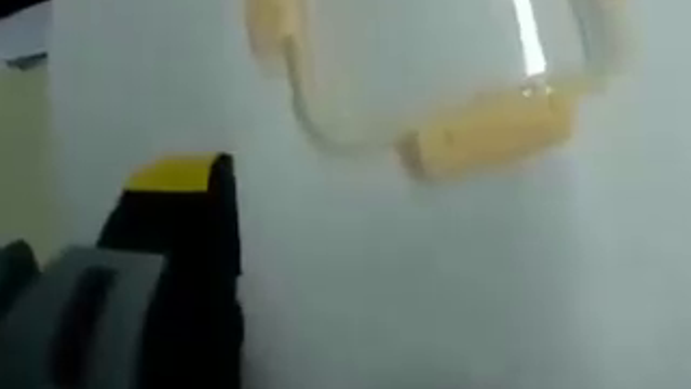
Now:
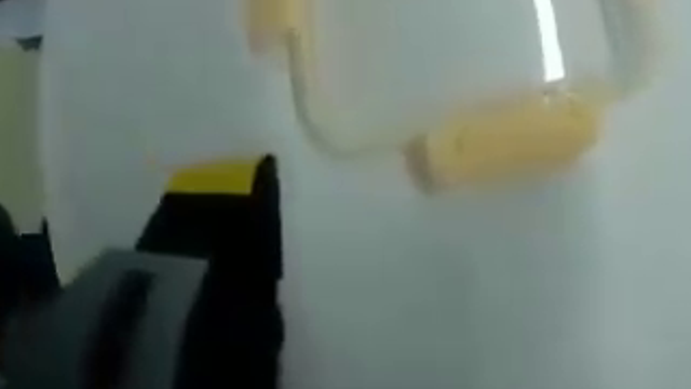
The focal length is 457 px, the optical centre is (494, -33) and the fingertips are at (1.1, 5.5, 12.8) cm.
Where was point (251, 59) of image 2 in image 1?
[251, 64]
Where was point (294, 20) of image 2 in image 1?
[290, 27]
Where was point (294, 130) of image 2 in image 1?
[293, 130]
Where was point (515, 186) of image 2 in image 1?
[500, 177]
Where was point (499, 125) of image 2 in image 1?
[483, 120]
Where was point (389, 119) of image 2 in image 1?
[382, 118]
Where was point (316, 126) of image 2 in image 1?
[315, 126]
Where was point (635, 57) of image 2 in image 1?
[606, 56]
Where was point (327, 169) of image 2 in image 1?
[322, 166]
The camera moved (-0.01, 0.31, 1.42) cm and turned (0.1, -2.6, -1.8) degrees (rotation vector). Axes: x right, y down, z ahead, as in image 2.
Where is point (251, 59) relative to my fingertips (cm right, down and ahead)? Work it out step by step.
Same point in image 1: (251, 64)
Lens distortion: too large to triangulate
Depth by eye ≈ 14.7 cm
Right of the camera ≈ -8.8 cm
Down from the camera ≈ 3.4 cm
Offset = (right, down, depth) − fingertips = (-8.8, 3.4, 14.7) − (1.1, 5.5, 12.8) = (-9.9, -2.1, 1.9) cm
Would closing now pinch that exact spot? no
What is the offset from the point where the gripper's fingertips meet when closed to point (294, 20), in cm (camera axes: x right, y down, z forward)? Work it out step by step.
Same point in image 1: (290, 27)
Lens distortion: too large to triangulate
Depth by eye ≈ 15.4 cm
Right of the camera ≈ -7.3 cm
Down from the camera ≈ 1.9 cm
Offset = (right, down, depth) − fingertips = (-7.3, 1.9, 15.4) − (1.1, 5.5, 12.8) = (-8.4, -3.6, 2.6) cm
Would closing now pinch that exact spot? no
